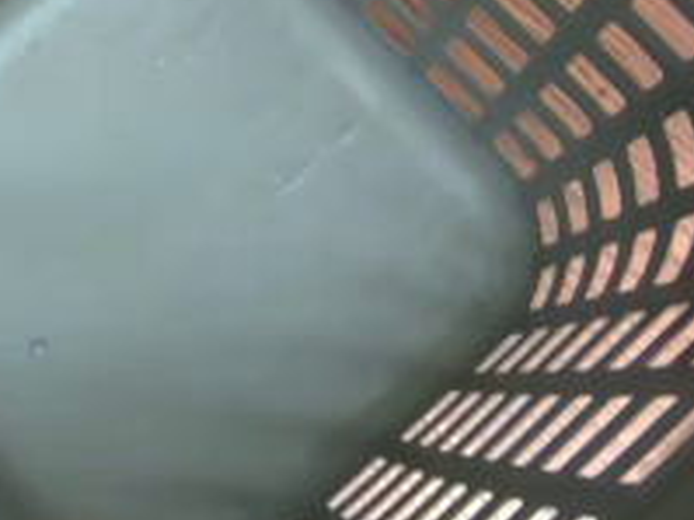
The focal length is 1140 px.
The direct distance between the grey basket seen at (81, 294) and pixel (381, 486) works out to 138 millimetres.
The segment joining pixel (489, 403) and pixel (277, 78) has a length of 161 millimetres.
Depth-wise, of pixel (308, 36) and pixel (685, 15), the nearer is pixel (685, 15).
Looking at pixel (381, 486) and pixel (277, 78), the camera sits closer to pixel (381, 486).
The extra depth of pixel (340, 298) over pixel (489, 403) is 68 millimetres.
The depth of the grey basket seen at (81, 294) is 437 millimetres.
